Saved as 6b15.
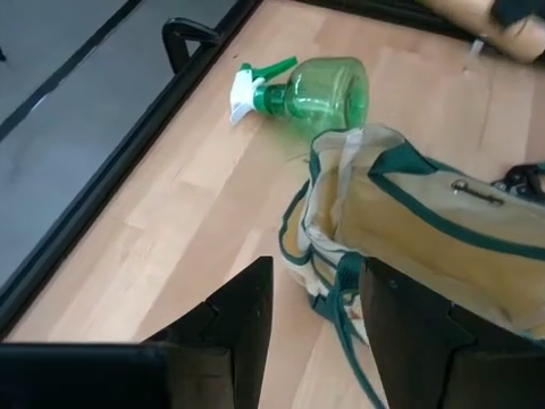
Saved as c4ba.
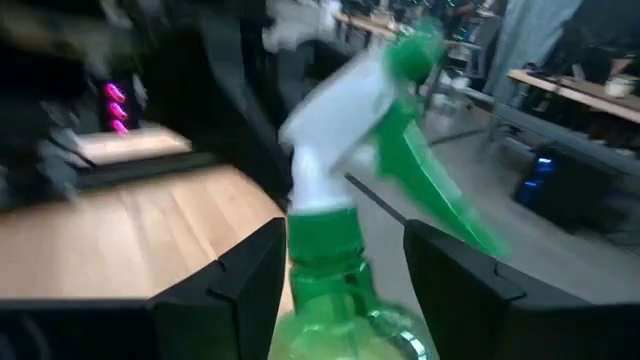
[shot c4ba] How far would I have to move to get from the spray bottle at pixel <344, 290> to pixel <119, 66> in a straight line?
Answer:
About 13.4 centimeters.
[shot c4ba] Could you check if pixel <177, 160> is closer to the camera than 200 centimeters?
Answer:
Yes.
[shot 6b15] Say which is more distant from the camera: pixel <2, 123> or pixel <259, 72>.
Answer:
Pixel <2, 123>.
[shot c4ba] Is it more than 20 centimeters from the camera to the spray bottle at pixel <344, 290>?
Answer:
No.
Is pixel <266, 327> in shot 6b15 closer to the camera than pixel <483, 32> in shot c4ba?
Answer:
Yes.
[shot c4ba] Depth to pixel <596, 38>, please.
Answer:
About 282.4 centimeters.
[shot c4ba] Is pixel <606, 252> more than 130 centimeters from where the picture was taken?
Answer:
Yes.
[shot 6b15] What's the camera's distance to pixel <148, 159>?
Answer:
About 40.2 centimeters.
